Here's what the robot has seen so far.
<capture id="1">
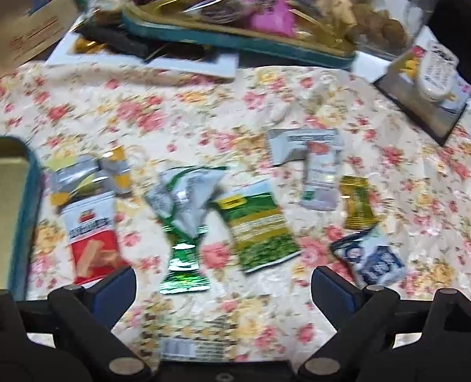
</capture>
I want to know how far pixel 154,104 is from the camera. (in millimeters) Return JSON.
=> {"value_mm": 335}
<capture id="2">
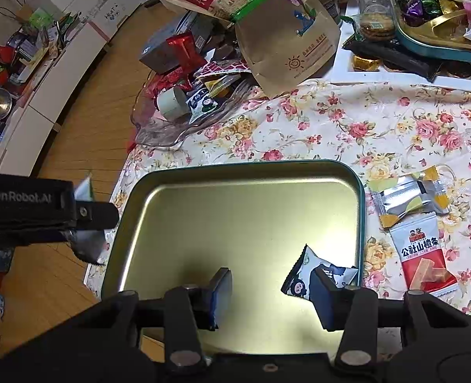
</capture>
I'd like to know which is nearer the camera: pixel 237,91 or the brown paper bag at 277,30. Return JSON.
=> {"value": "brown paper bag at 277,30"}
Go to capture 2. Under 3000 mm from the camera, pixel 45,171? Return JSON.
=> {"value": true}
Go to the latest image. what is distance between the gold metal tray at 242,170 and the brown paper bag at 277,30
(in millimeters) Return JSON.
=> {"value_mm": 185}
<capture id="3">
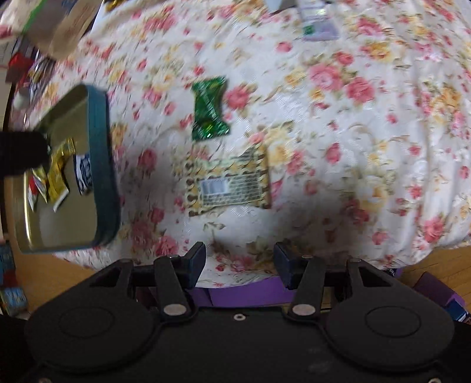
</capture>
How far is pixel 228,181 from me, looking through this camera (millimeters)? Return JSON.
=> {"value_mm": 180}
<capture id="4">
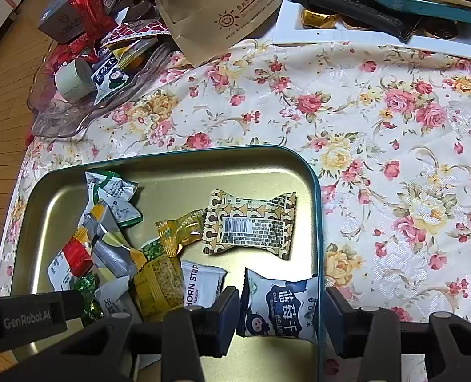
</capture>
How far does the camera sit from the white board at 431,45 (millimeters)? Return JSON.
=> {"value_mm": 248}
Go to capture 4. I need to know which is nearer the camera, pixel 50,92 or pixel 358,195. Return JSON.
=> {"value": "pixel 358,195"}
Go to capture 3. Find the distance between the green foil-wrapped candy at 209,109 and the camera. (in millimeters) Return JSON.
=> {"value_mm": 177}
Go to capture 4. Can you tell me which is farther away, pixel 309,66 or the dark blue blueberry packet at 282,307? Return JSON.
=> {"value": "pixel 309,66"}
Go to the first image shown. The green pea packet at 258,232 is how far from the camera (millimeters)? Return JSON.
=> {"value_mm": 262}
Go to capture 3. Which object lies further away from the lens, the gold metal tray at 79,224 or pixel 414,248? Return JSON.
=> {"value": "gold metal tray at 79,224"}
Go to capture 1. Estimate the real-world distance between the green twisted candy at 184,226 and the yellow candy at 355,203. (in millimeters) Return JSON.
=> {"value_mm": 152}
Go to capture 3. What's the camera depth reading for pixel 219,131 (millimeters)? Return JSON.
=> {"value_mm": 179}
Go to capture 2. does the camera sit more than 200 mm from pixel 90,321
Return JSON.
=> {"value": false}
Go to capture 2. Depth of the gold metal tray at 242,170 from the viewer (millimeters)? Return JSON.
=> {"value_mm": 338}
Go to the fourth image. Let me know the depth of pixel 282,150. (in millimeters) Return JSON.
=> {"value_mm": 244}
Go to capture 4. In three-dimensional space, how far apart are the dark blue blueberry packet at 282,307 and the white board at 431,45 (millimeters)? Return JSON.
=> {"value_mm": 265}
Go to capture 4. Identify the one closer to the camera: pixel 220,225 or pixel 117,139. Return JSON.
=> {"value": "pixel 220,225"}
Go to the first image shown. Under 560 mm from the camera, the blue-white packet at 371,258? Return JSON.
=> {"value": true}
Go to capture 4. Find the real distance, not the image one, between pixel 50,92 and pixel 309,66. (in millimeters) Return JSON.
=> {"value_mm": 359}
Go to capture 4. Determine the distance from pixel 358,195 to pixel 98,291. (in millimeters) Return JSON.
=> {"value_mm": 234}
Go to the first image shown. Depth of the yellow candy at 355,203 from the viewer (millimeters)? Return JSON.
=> {"value_mm": 288}
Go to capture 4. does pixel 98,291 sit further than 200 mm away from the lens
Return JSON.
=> {"value": true}
